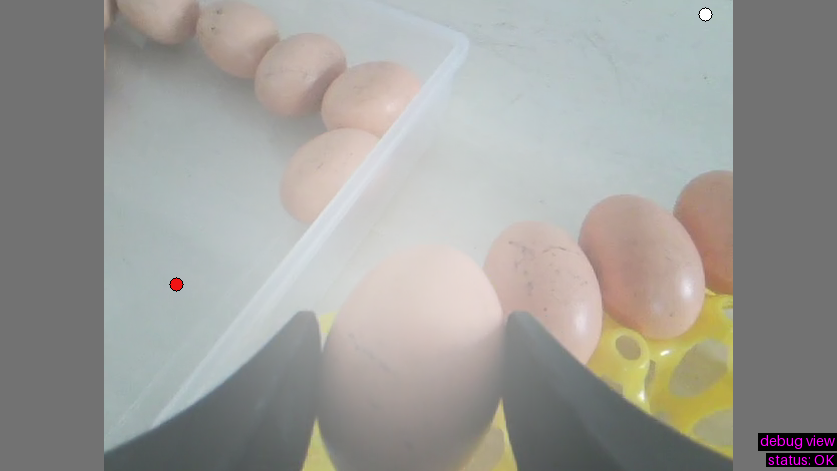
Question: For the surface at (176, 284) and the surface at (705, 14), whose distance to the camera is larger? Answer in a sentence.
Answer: Between the surface at (176, 284) and the surface at (705, 14), the object deeper in the scene is the surface at (705, 14).

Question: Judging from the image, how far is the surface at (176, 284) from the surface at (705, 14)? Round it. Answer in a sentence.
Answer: Measured in 3D, the distance from the surface at (176, 284) to the surface at (705, 14) is 0.41 meters.

